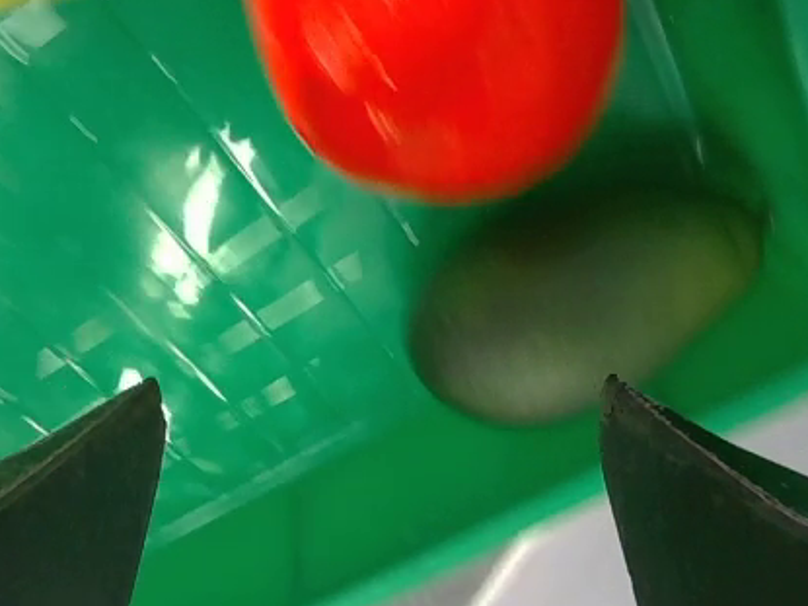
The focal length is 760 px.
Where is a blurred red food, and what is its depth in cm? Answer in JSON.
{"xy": [433, 4], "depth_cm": 13.1}
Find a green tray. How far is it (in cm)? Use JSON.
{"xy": [4, 277], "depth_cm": 21.9}
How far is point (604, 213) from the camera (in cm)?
19.6
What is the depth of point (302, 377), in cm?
25.1
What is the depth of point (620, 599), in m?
0.346
